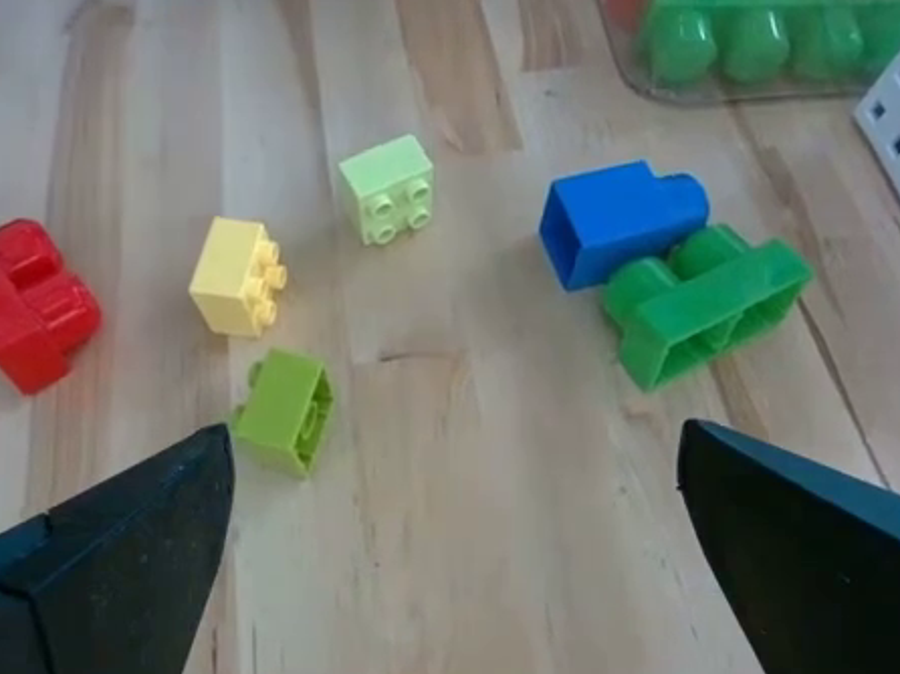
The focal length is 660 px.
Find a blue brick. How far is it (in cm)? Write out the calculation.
Location: (620, 216)
Edges: (543, 246), (697, 180)
Size in the image = sqrt((697 - 543)^2 + (246 - 180)^2) = 168 px
Real size ≈ 6.2 cm
Distance = focal length * real size / size in the image = 660 * 6.2 / 168 = 24.4 cm
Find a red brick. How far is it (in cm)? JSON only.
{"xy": [11, 297], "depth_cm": 22.7}
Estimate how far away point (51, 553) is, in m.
0.064
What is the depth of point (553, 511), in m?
0.222
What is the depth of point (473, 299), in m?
0.260
